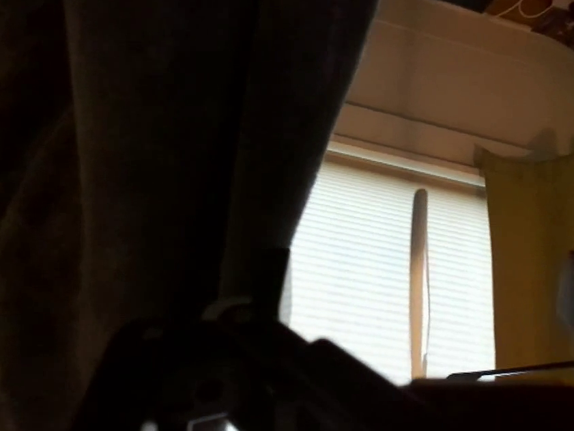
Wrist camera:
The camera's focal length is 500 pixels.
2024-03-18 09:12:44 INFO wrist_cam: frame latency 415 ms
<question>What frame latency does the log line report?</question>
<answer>The log line reports a frame latency of 415 ms.</answer>
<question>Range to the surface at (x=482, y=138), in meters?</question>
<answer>About 1.48 m</answer>
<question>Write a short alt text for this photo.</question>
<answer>Daylight glows through a covered window in a dim room, framed by dark folds and a yellowish cloth.</answer>
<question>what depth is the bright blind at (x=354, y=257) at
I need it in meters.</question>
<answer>About 1.23 m</answer>
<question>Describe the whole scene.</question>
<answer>A dim room is seen from a low, tilted angle, with daylight coming through a pale window covering. Dark fabric-like folds fill the left side, and a yellowish cloth hangs on the right. Dark, shadowy shapes run along the bottom.</answer>
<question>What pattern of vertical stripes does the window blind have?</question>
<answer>Its lines are horizontal, not vertical.</answer>
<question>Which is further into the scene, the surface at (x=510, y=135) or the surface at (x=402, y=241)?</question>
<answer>The surface at (x=510, y=135)</answer>
